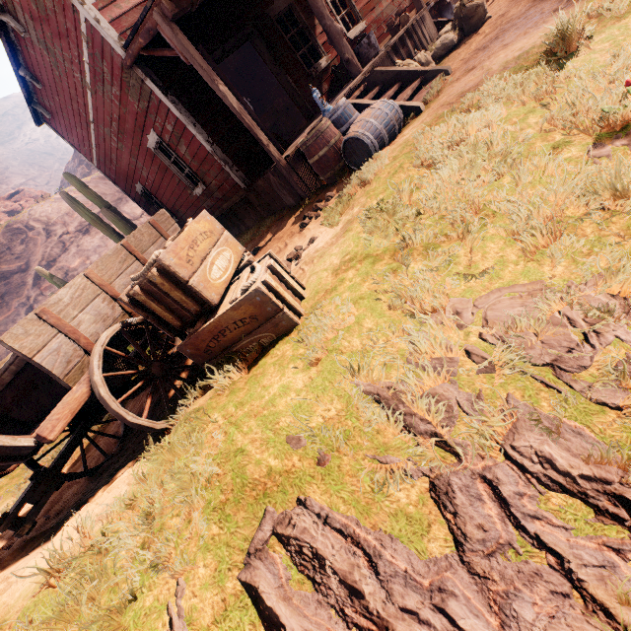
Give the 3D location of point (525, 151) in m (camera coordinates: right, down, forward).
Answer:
(1.81, -1.41, 2.72)

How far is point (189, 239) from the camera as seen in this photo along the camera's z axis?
2.87 meters

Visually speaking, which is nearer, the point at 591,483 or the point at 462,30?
the point at 591,483

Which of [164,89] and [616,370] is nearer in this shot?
[616,370]

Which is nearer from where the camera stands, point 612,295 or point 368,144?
point 612,295

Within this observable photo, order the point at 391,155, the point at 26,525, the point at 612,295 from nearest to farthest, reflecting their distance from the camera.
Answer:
the point at 612,295
the point at 26,525
the point at 391,155

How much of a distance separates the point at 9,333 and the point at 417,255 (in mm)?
3210

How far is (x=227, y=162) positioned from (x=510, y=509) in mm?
7736

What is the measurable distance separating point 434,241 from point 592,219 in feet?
3.21

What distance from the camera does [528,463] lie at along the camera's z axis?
4.97 ft

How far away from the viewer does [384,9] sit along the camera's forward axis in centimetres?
963

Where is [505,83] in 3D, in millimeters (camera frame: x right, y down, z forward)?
(2044, -2501, 3398)

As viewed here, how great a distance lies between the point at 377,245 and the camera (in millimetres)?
2875

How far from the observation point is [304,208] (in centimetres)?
607

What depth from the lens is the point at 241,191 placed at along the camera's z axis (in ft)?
24.8

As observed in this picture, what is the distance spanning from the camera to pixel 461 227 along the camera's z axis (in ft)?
7.84

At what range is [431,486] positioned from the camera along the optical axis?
1552 millimetres

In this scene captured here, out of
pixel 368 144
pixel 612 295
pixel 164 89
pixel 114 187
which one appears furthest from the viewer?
pixel 114 187

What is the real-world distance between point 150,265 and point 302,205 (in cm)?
423

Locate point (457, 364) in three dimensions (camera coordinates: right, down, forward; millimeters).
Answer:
(841, 288, 1861)

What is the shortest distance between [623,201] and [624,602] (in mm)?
2140

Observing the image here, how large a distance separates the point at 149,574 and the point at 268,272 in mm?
2100

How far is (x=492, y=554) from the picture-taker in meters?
1.36
